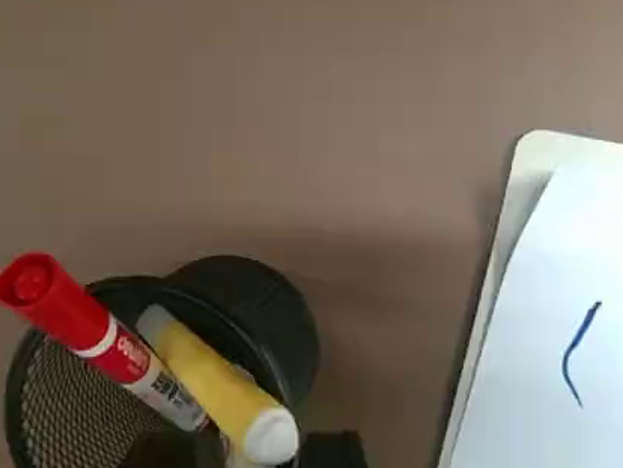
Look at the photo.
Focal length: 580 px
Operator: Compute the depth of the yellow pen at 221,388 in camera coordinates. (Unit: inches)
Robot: 6.3 inches from the camera.
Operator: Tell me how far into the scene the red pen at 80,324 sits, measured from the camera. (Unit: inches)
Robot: About 5.8 inches.
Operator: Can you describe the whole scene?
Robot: A plain brown surface is seen from above. At the lower left, a black mesh holder contains a red and white tube-shaped item and a yellow one with white ends. On the right, a white sheet with a short blue stroke lies on a pale board with a rounded corner.
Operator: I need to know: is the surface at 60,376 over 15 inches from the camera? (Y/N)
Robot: N
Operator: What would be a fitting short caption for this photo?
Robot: Desk with stationery and paper
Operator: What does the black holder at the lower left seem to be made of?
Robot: It seems to be made of metal mesh.
